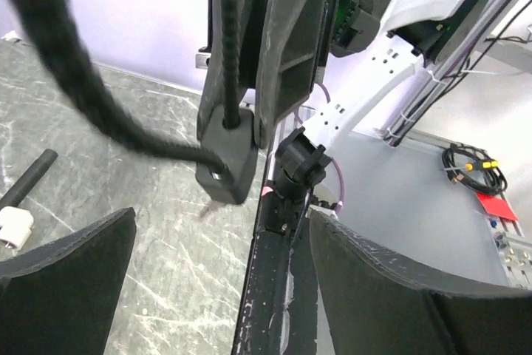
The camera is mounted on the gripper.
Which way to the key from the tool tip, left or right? Left, I think.
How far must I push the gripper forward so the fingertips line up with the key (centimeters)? Around 24.3 cm forward.
